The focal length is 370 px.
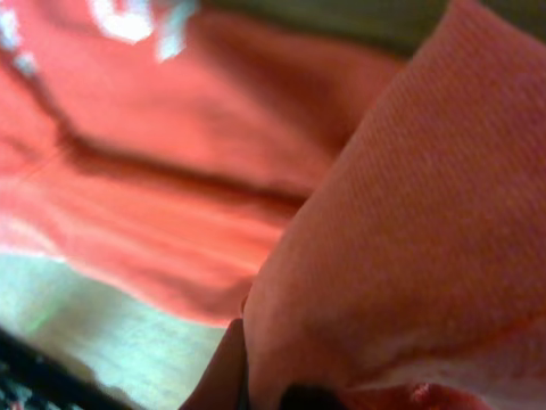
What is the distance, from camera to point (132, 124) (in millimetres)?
184

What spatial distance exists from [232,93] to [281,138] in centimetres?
2.8

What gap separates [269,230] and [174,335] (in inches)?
5.54

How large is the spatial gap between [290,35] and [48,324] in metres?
0.342

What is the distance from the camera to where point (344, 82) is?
0.139 m

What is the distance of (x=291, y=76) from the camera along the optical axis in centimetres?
14.3

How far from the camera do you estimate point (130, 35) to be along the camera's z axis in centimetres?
16.0

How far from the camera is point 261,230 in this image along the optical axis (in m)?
0.175

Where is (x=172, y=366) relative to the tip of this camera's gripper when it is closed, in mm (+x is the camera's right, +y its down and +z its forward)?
(-76, 91, 190)

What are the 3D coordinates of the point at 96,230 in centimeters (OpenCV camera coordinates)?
(-10.9, 1.6, 22.4)

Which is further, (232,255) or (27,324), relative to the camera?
(27,324)

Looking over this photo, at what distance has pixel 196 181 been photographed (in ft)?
0.594

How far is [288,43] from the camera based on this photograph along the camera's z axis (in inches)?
5.48

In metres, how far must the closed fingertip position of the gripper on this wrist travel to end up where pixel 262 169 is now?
0.086

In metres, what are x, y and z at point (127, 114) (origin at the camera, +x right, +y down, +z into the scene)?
(-0.073, -0.045, 0.183)

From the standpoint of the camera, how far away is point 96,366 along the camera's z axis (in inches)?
13.29

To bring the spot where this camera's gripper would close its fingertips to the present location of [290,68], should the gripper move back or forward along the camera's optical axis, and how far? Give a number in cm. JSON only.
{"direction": "forward", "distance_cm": 4.7}

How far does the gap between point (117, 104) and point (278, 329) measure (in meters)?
0.150

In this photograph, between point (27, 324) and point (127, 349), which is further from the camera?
point (27, 324)

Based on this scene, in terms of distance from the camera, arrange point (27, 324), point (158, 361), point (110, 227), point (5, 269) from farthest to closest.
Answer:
1. point (27, 324)
2. point (5, 269)
3. point (158, 361)
4. point (110, 227)

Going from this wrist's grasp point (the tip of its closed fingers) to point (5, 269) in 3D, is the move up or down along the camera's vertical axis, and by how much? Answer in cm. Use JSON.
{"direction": "down", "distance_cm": 2.3}

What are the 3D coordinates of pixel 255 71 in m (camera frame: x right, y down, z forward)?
(-0.007, -0.053, 0.146)

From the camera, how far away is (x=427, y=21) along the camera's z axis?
0.127 metres

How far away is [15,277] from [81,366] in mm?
105

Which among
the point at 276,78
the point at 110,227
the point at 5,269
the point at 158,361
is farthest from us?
the point at 5,269

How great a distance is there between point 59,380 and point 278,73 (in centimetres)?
39.5

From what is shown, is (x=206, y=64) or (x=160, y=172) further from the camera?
(x=160, y=172)
